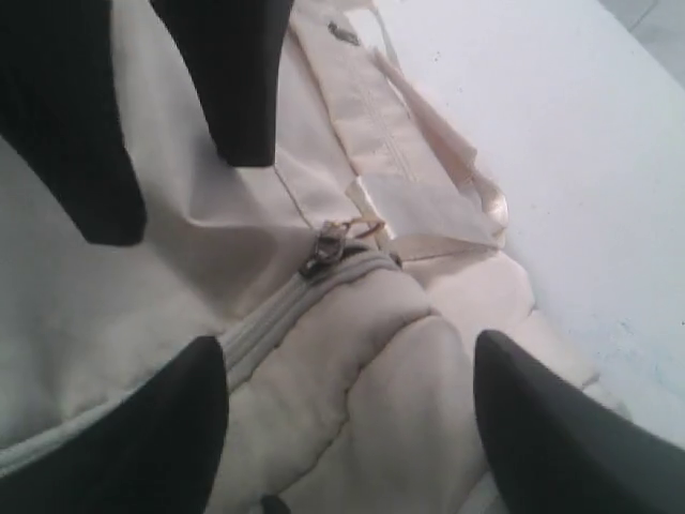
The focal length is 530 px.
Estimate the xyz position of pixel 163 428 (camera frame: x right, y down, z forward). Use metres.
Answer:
(-0.028, 0.031, 0.084)

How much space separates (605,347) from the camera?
0.394 meters

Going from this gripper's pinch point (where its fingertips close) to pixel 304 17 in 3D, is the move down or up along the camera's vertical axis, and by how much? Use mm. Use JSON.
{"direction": "up", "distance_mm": 175}

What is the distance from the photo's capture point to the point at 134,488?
0.237 ft

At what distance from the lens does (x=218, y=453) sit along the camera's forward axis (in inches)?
4.50

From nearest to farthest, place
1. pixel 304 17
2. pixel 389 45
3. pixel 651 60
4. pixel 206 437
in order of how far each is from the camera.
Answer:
pixel 206 437 → pixel 304 17 → pixel 389 45 → pixel 651 60

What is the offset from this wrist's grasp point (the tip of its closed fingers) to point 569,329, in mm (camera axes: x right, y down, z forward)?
(169, 37, 276)

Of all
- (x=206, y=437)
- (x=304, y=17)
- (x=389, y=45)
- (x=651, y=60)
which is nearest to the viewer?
(x=206, y=437)

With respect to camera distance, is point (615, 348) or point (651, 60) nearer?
point (615, 348)

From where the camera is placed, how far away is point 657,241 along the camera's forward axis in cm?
45.5

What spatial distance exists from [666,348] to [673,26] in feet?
1.255

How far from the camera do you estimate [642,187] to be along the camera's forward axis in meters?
0.483

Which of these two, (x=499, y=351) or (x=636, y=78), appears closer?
(x=499, y=351)

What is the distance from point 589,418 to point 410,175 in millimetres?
230

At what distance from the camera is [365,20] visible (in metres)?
0.425

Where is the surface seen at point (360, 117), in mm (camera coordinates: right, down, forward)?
(11, -70, 315)

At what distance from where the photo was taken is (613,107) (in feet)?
1.741

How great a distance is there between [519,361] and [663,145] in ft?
1.685

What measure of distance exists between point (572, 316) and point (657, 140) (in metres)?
0.234

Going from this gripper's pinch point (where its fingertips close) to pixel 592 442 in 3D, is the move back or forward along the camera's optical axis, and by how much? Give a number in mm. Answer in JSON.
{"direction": "back", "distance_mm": 47}

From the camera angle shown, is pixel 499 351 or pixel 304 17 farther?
pixel 304 17

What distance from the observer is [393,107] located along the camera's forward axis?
0.337m

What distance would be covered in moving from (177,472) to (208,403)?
0.055 feet

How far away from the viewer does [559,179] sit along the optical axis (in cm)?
46.9

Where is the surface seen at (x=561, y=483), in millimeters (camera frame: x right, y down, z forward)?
(32, 36, 78)

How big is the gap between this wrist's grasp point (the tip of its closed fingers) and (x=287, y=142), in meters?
0.182
